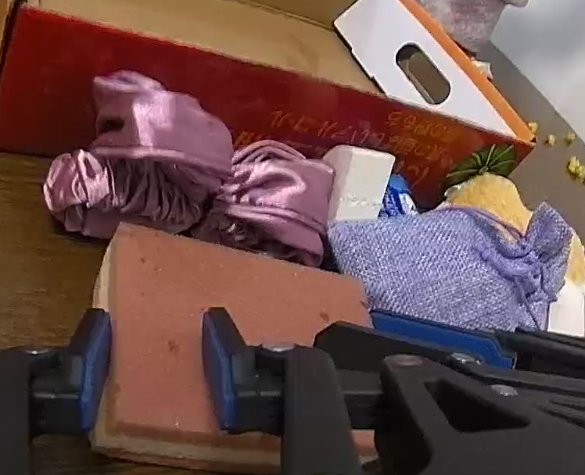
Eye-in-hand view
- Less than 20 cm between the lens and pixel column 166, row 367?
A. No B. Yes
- B
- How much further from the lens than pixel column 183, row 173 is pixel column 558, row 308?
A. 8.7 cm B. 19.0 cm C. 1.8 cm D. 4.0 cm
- A
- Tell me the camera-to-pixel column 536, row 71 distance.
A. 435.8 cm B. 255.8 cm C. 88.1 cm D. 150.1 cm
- C
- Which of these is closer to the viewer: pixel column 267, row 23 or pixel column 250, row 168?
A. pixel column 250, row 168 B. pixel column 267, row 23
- A
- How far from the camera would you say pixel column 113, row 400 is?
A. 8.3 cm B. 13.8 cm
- B
